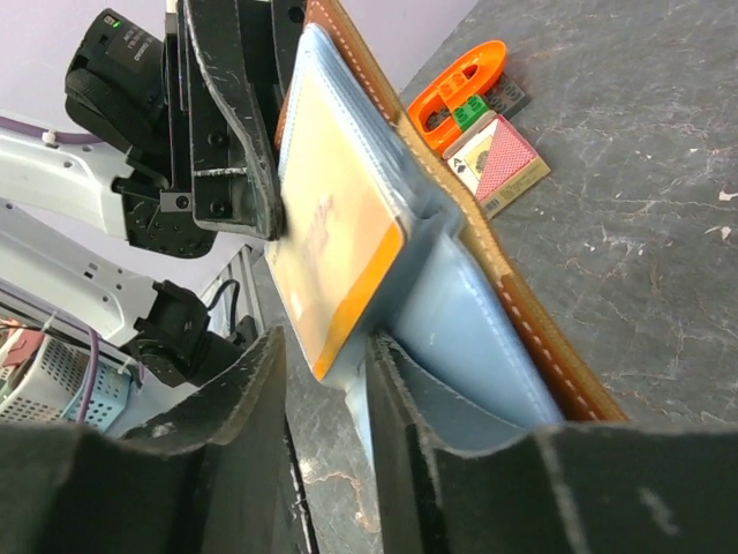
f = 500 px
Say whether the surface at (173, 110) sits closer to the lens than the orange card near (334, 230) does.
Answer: no
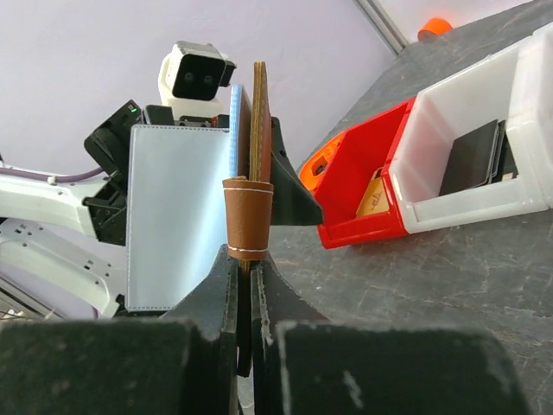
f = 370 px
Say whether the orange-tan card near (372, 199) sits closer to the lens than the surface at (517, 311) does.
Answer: no
